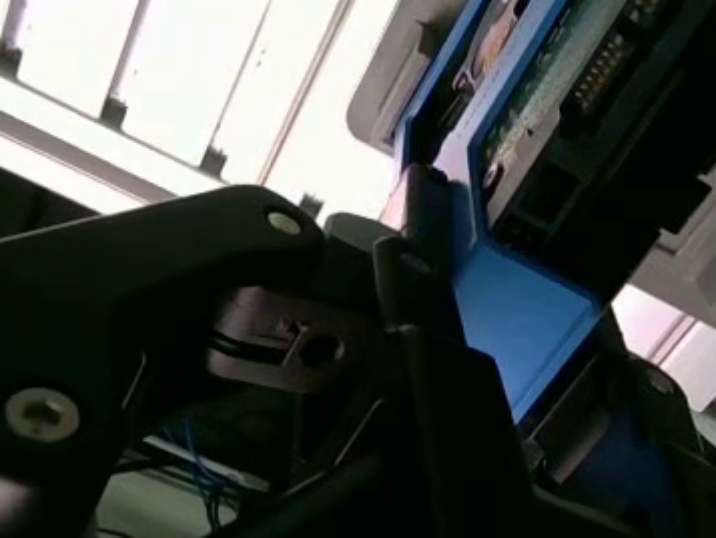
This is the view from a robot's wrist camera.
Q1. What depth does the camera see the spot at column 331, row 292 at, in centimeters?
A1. 11.2cm

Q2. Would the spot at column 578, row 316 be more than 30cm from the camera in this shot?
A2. no

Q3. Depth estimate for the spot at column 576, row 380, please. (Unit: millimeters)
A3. 133mm

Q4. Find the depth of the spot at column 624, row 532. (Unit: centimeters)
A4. 8.8cm

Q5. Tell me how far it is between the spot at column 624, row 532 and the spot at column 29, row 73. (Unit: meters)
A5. 0.281m

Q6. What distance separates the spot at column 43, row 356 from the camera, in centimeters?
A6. 7.7cm

